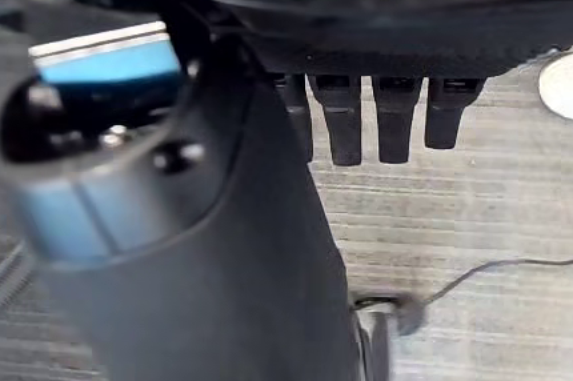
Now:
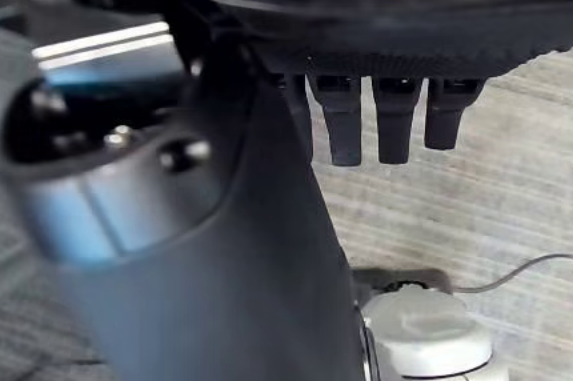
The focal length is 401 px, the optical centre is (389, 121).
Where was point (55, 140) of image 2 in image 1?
on the gripper
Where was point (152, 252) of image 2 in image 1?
moved
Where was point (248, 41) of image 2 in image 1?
on the gripper
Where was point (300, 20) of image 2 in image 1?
on the gripper
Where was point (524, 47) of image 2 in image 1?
on the gripper
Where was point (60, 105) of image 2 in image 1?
on the gripper
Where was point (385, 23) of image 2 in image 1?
on the gripper
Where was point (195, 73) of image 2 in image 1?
on the gripper
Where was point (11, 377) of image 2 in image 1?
out of view
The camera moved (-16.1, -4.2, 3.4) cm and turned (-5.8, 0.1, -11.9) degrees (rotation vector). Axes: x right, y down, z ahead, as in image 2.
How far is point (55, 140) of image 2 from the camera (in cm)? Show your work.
Match in image 1: it moves with the camera, so can't triangulate
Depth: about 5.7 cm
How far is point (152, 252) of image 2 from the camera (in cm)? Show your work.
Match in image 1: it moved, so can't triangulate
Depth: about 5.5 cm
